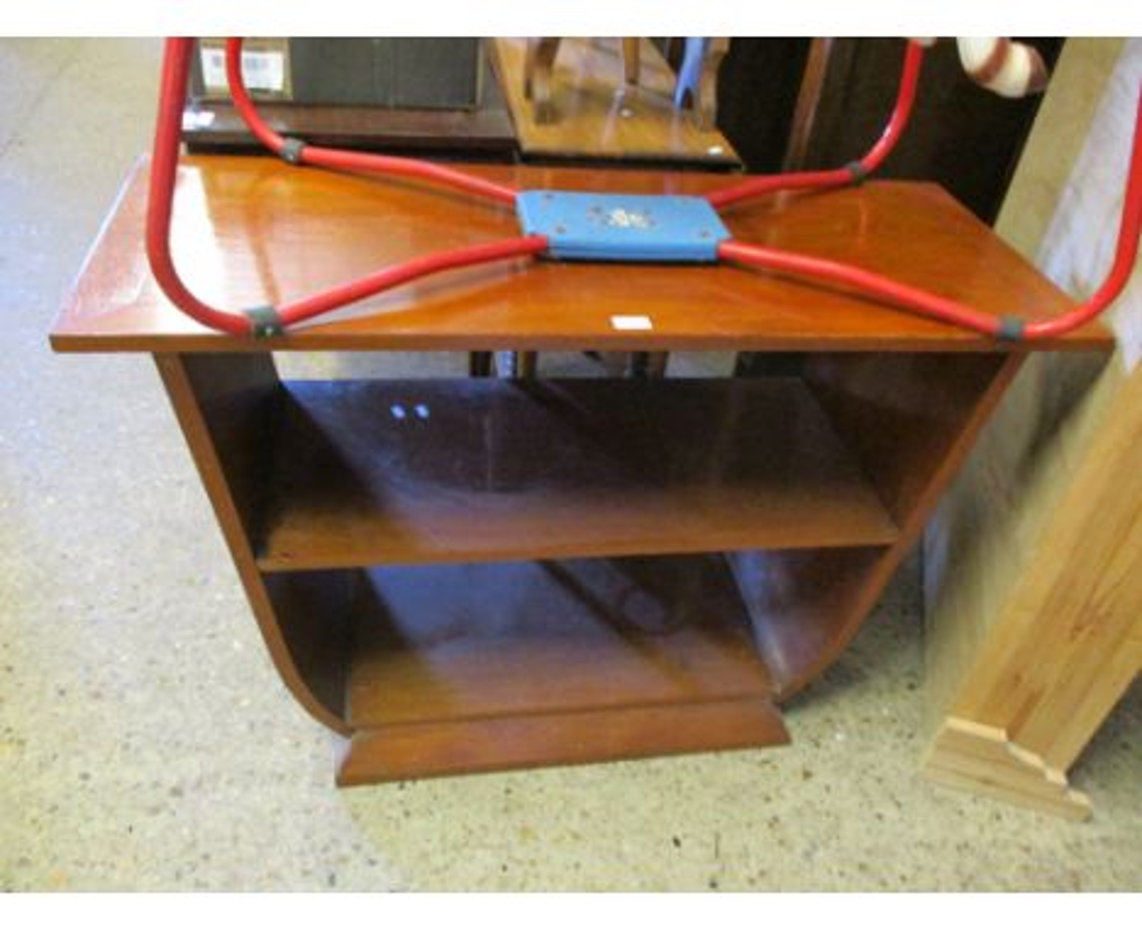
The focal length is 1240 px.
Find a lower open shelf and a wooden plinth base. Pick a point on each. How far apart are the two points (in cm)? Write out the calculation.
Lower open shelf: at (557, 662), depth ≈ 134.3 cm
Wooden plinth base: at (557, 738), depth ≈ 130.7 cm
Gap across the image ≈ 7.4 cm
Depth gap = 134.3 − 130.7 = 3.6 cm
Distance = √(gap across the image² + depth gap²) = √(7.4² + 3.6²) = 8.2 cm
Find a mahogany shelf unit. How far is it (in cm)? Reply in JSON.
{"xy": [557, 479], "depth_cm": 115.4}
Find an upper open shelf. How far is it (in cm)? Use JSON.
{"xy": [557, 472], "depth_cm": 116.1}
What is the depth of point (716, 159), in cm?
136.5
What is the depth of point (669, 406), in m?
1.255
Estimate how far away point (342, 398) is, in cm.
121.6
